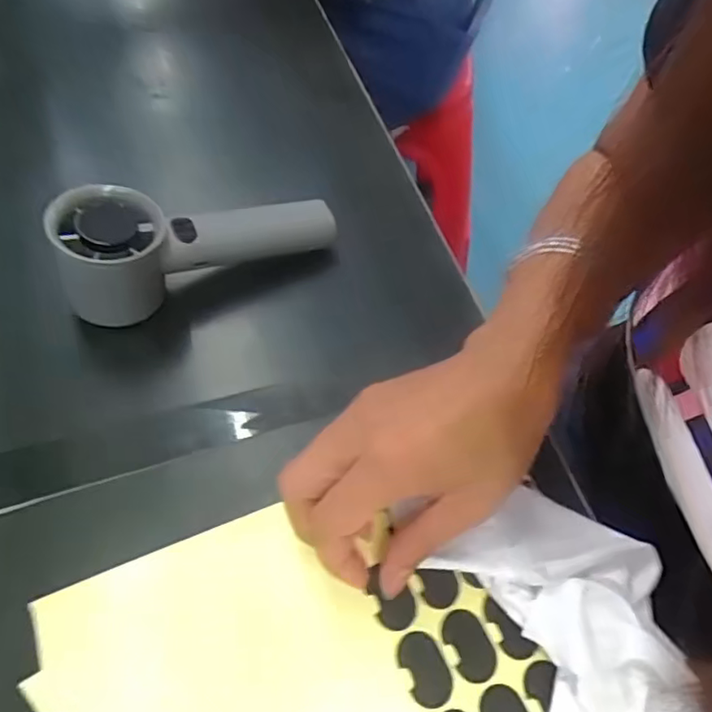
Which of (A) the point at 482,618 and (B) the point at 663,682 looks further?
(A) the point at 482,618

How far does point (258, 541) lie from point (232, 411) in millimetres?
73

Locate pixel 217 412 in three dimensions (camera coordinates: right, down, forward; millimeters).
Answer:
(-74, 30, 311)

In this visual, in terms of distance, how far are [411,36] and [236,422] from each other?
2.078ft

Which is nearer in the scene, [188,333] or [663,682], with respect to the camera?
[663,682]

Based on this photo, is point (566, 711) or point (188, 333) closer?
point (566, 711)

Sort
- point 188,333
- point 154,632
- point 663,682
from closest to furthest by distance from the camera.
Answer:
1. point 663,682
2. point 154,632
3. point 188,333

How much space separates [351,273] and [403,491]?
0.566ft

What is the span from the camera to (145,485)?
11.32 inches

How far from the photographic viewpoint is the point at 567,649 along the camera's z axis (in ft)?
0.781

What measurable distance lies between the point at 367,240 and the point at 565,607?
0.758 ft

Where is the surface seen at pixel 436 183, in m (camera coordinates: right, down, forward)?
(0.140, -0.303, 1.025)

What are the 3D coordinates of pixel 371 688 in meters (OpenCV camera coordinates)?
(0.006, 0.140, 0.247)

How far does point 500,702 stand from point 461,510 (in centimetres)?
8.2

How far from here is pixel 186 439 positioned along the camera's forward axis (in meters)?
0.303

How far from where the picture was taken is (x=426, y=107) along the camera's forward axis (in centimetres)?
87.6

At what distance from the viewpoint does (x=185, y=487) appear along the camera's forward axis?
0.286 m

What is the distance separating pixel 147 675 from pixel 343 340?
20.5 centimetres

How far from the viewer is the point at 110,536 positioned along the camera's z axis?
26.8 cm

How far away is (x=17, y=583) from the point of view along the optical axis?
0.255 meters

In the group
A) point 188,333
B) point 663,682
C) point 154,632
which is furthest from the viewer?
point 188,333

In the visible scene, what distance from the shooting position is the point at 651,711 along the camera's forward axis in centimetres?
22.6

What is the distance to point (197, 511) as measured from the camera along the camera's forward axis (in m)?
0.278
